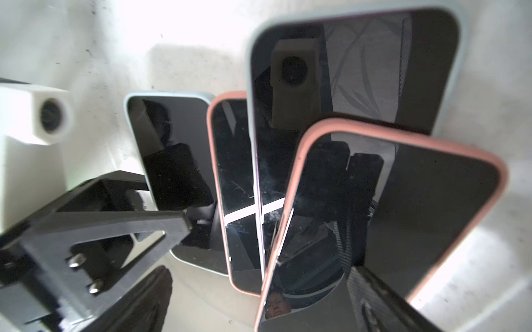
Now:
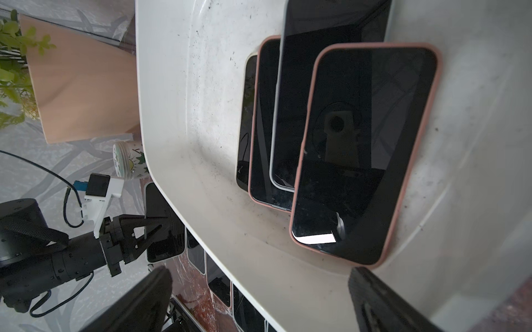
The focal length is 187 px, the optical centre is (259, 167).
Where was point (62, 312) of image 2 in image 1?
out of view
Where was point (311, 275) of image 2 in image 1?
out of view
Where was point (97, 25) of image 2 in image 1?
out of view
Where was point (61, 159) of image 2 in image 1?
out of view
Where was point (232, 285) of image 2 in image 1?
out of view
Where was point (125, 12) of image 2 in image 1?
out of view
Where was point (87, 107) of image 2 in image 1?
out of view
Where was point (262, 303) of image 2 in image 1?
out of view
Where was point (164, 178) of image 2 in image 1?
hidden
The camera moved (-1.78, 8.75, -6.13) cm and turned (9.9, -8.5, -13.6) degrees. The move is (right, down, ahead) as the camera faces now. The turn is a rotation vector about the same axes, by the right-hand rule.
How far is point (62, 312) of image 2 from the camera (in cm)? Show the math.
Match in image 1: out of view, so can't triangulate
Depth ≈ 55.0 cm
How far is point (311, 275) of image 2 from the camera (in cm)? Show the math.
Match in image 1: out of view, so can't triangulate
Depth ≈ 17.1 cm
